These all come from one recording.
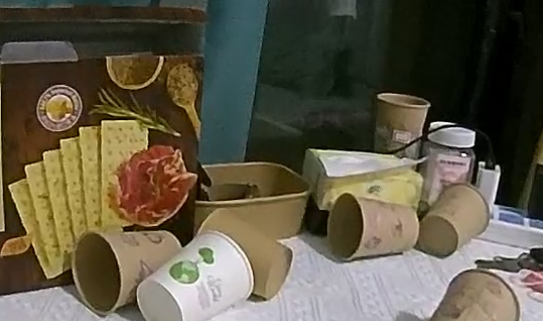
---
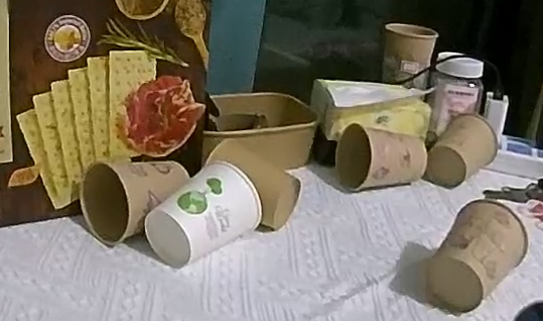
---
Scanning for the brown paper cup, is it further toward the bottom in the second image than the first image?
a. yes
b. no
b

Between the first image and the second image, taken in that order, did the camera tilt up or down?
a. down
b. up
a

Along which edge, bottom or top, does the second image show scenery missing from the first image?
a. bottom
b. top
a

